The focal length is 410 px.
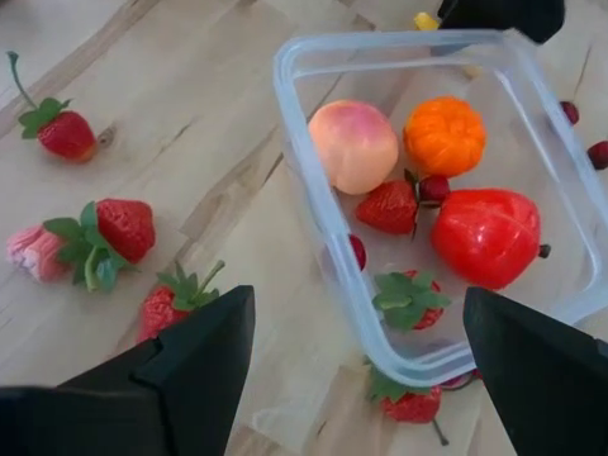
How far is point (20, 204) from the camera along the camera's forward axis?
8.10 inches

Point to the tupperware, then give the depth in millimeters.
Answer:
(574, 203), 233 millimeters

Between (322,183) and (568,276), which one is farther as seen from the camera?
(568,276)

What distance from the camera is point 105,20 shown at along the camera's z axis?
254mm

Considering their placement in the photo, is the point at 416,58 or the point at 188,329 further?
the point at 416,58

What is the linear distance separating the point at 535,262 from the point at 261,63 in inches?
9.32

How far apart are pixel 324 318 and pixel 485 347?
0.464ft

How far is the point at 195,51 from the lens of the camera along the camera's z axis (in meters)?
0.265

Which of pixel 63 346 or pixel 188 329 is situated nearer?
pixel 188 329

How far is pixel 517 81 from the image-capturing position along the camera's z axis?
0.252 metres

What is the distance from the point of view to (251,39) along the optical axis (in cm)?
28.1

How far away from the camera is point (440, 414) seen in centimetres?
22.7

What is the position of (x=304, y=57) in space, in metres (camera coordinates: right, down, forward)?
(0.001, -0.083, 0.200)

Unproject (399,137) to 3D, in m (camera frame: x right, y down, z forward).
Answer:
(0.068, -0.064, 0.288)

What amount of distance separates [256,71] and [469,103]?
0.171m

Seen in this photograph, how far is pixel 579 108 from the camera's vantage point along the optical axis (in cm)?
35.8

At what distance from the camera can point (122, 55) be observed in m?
0.249

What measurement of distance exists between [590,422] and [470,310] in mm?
42
